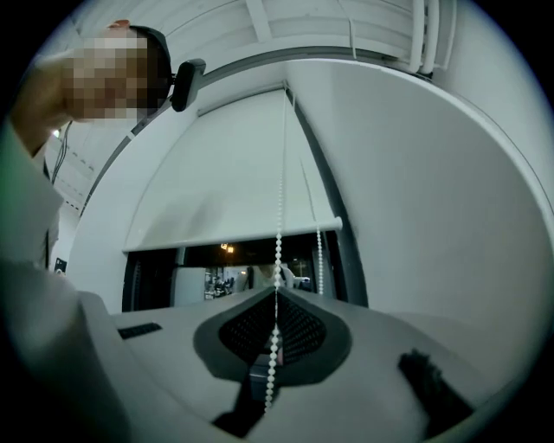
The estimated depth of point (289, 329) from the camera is 82 millimeters.
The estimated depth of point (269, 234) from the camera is 240 millimeters.
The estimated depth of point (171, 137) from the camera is 595 millimeters.
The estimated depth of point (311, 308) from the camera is 67 millimeters.
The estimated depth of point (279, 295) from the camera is 94 millimeters.
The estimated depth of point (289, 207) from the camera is 258 millimeters.
